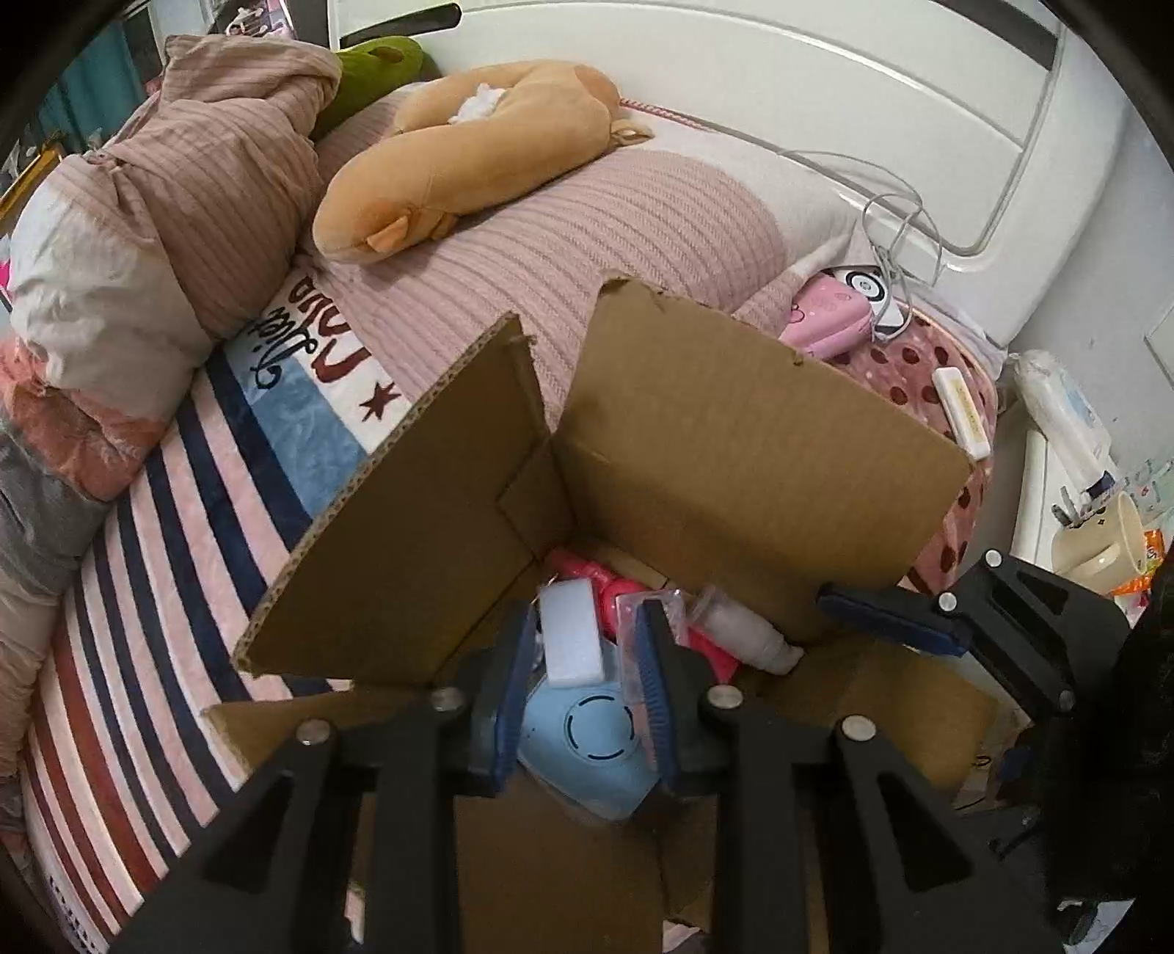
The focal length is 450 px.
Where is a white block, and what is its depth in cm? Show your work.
Location: (577, 635)
Edges: (565, 580), (577, 686)
Size in pixels = √((577 − 565)² + (686 − 580)²) = 107 px
Physical size ≈ 5.3 cm
Depth = focal length × physical size ÷ size in pixels = 450 × 5.3 ÷ 107 = 22.3 cm
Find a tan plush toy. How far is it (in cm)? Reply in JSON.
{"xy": [469, 153], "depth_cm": 26.1}
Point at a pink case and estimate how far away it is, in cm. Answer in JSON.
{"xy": [829, 315], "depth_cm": 28.9}
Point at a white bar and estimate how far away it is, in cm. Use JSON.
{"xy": [962, 410], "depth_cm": 27.4}
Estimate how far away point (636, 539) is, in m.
0.22
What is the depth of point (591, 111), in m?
0.30
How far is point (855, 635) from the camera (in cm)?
15.3
